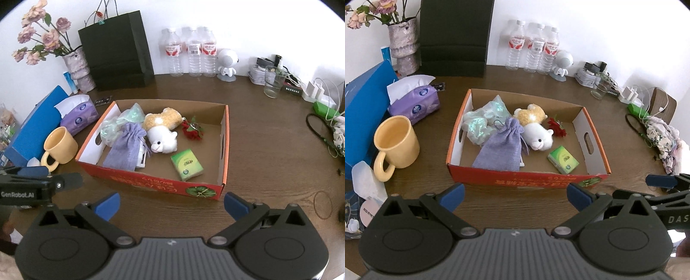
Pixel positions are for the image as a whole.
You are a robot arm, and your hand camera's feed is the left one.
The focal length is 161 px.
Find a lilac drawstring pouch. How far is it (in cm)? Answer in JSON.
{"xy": [127, 145], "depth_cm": 36.3}
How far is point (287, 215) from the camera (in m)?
0.065
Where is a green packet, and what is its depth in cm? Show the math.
Position in the image: (186, 164)
Edges: (176, 170), (197, 159)
Size in pixels = sqrt((197 - 176)**2 + (170 - 159)**2) = 24 px
Physical size ~ 5.2 cm
Depth = focal length * physical size / size in pixels = 161 * 5.2 / 24 = 34.9 cm
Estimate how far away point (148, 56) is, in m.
0.591
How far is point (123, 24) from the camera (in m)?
0.396
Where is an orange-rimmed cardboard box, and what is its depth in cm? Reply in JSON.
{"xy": [223, 150], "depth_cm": 31.8}
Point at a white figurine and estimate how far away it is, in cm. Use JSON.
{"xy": [226, 62], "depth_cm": 52.7}
